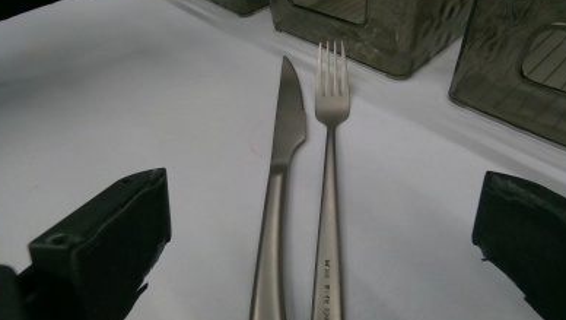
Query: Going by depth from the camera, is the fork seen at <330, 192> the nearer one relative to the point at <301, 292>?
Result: nope
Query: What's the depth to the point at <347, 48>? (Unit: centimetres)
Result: around 24.3 cm
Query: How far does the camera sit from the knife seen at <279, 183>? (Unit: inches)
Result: around 7.0 in
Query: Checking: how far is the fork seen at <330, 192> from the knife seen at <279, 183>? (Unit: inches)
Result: around 1.1 in
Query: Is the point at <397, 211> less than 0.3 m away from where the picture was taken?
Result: yep
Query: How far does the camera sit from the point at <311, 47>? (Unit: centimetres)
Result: around 27.2 cm
